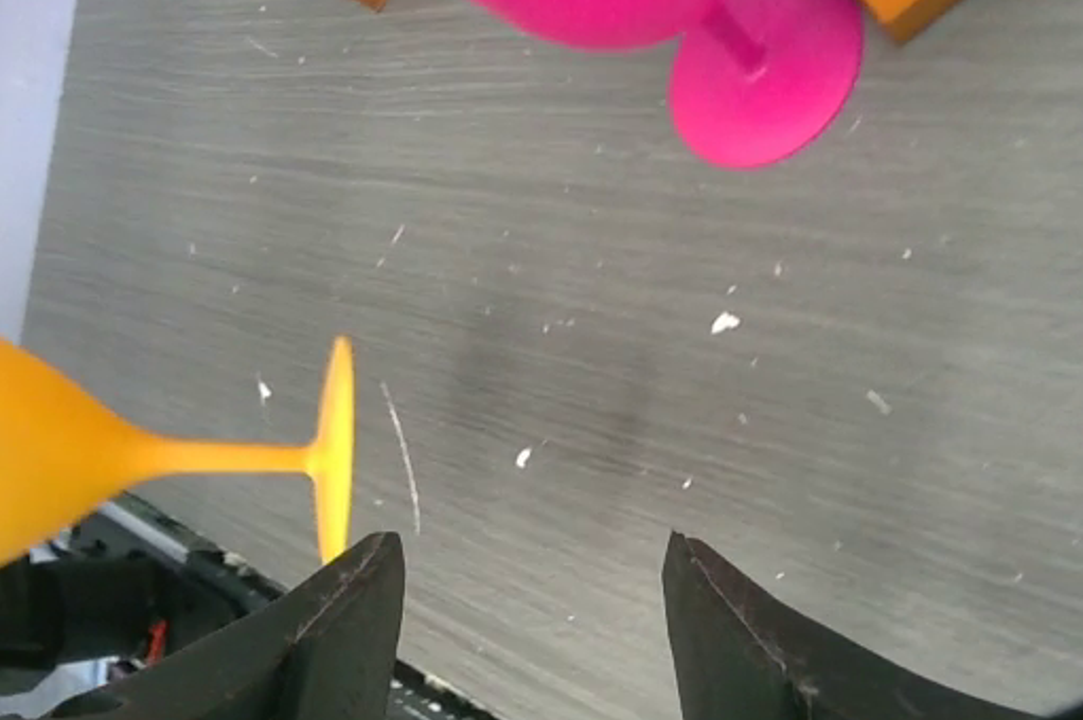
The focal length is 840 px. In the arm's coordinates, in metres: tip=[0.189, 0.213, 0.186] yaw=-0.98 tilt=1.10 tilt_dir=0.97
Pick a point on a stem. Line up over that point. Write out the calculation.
Stem: at (751, 56)
Where the gripper would land: (837, 545)
Offset right in the image ≈ -0.017 m
Offset up in the image ≈ 0.176 m
Image right, in the arm's axes = (cos(yaw), sin(yaw)) = (cos(-0.98), sin(-0.98)) = (0.557, -0.830)
Image up, in the arm's axes = (-sin(yaw), cos(yaw)) = (0.830, 0.557)
Move = offset right × image right + offset up × image up = -0.017 × (0.557, -0.830) + 0.176 × (0.830, 0.557) = (0.137, 0.112) m
Goal = tip + move = (0.189, 0.213) + (0.137, 0.112) = (0.326, 0.325) m
Length of the move = √(0.137² + 0.112²) = 0.177 m
Lined up before the move (within 0.02 m)? 0.177 ≥ 0.02, so no
